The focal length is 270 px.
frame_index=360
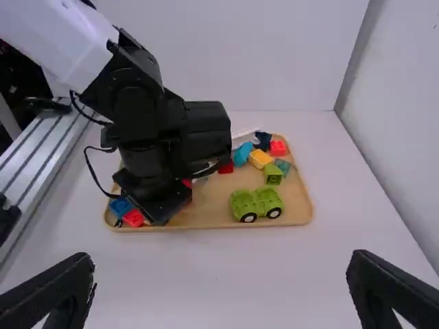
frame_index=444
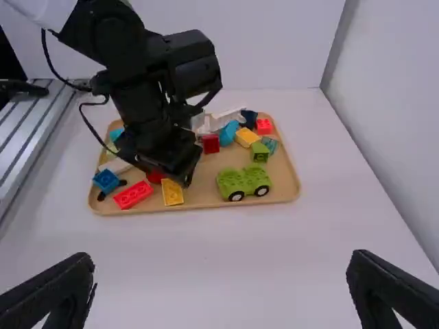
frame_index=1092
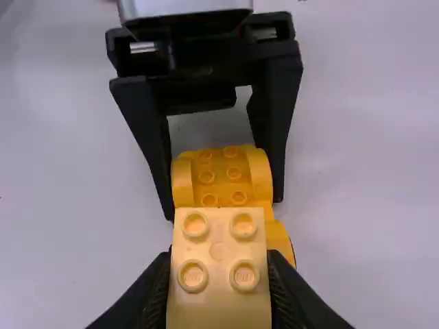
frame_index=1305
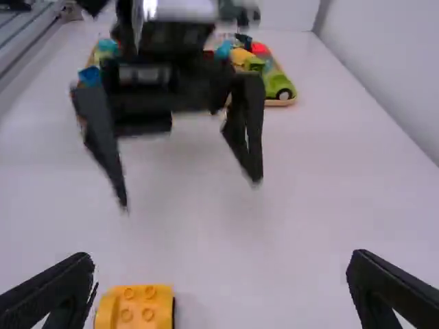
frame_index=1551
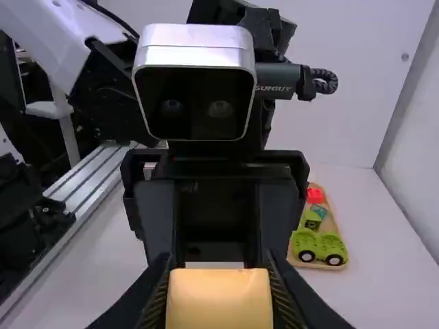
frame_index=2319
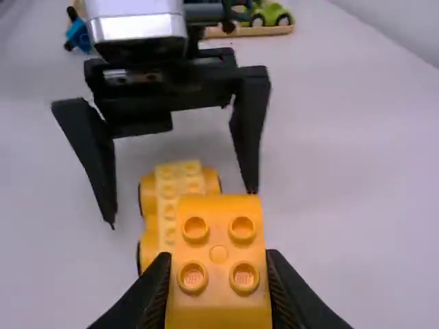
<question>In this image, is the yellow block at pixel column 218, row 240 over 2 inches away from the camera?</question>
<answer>yep</answer>
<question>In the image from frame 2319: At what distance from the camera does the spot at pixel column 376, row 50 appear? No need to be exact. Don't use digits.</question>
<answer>eighteen inches</answer>
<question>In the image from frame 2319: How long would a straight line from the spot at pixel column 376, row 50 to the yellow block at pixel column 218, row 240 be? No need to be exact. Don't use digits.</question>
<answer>nineteen inches</answer>
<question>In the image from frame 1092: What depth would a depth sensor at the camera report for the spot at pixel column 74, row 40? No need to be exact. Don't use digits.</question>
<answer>twelve inches</answer>
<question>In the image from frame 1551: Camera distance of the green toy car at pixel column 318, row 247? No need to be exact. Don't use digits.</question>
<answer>nineteen inches</answer>
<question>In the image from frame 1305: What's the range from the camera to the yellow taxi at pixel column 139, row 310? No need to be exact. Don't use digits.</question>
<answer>eight inches</answer>
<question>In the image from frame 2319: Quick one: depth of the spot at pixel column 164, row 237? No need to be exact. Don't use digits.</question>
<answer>six inches</answer>
